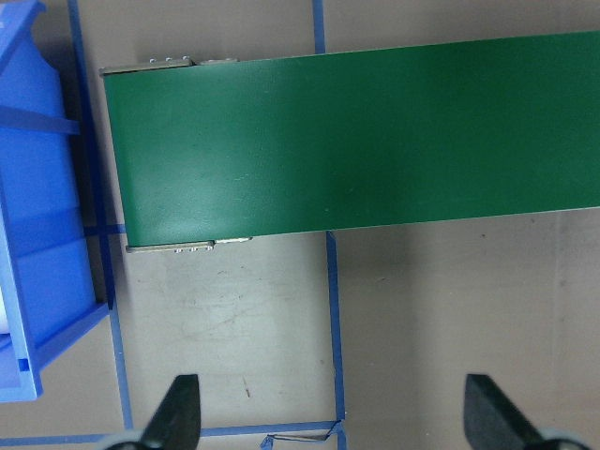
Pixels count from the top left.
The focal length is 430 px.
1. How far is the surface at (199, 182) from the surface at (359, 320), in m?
0.224m.
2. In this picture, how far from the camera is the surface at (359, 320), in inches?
18.5in.
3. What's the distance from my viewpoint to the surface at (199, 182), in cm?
38.2cm.
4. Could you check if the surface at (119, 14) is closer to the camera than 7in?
No.
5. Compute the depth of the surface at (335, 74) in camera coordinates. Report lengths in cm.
36.9cm.
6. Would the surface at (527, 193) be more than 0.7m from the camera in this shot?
No.
